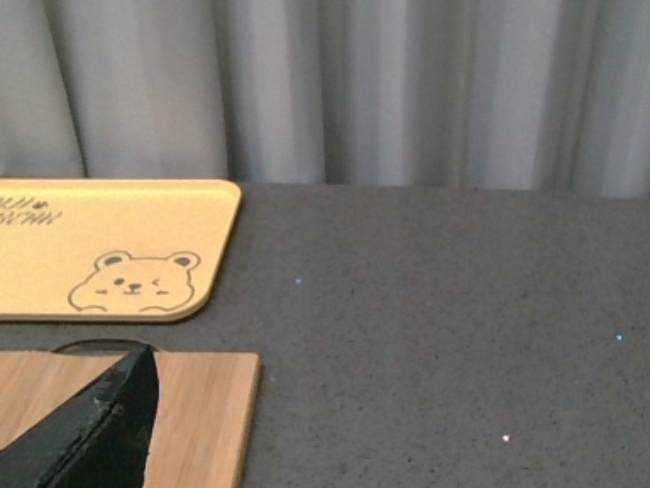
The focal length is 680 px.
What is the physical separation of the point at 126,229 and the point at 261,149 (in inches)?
6.95

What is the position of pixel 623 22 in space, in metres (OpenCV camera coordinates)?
(0.305, -0.225, 0.659)

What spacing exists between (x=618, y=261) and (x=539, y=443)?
0.246 meters

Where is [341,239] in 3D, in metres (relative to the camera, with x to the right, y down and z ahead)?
(0.017, -0.005, 0.663)

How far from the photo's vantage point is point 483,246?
2.113 feet

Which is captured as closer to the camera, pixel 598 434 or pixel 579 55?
pixel 598 434

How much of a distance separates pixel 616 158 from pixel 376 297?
0.344 m

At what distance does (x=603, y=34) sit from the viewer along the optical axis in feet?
2.218

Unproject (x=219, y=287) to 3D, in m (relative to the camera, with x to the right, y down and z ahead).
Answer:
(-0.092, 0.037, 0.604)

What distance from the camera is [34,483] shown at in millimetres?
73

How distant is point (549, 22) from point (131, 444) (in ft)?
2.141

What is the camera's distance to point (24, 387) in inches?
19.05

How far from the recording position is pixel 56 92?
0.734 meters

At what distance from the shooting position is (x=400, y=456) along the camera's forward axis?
0.436 metres

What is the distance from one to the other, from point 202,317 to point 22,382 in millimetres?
140

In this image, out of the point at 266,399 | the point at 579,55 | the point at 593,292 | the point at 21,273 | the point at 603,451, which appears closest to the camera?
the point at 603,451

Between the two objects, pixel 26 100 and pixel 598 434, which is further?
pixel 26 100

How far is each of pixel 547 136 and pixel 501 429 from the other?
0.380 meters

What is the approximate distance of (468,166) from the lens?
77.3 cm

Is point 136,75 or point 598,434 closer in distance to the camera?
point 598,434

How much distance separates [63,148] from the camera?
0.769 metres

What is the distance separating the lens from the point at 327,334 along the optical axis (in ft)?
1.779

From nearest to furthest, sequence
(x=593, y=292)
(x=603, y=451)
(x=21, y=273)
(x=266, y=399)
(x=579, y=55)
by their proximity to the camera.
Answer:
(x=603, y=451), (x=266, y=399), (x=593, y=292), (x=21, y=273), (x=579, y=55)
